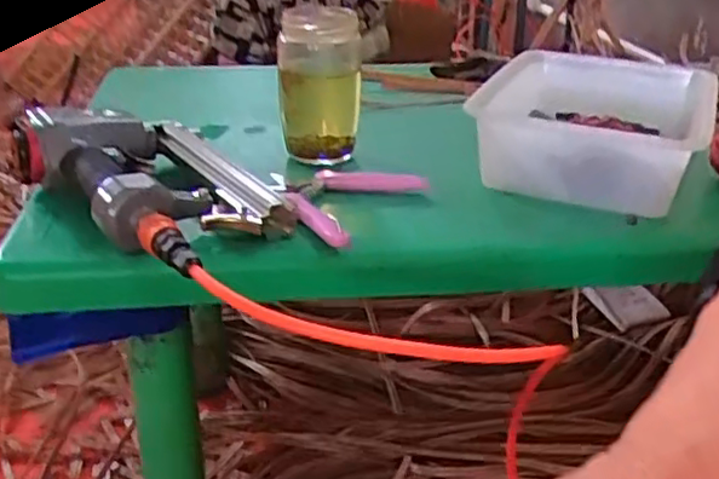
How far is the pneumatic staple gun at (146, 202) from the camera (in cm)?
63.1
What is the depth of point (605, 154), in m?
0.77
